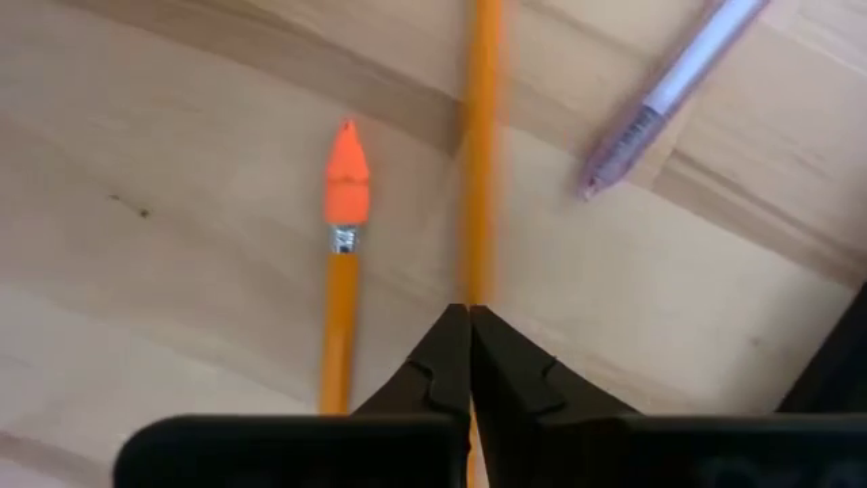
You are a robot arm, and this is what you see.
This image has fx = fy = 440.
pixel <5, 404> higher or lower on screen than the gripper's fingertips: lower
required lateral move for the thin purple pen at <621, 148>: right
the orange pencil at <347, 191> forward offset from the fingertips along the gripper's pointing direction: 0.01 m
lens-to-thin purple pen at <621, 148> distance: 0.11 m
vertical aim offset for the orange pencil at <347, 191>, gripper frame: 0.03 m up
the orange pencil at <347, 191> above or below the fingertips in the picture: above
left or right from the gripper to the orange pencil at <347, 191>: left
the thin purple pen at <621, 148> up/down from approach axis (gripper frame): 0.04 m up
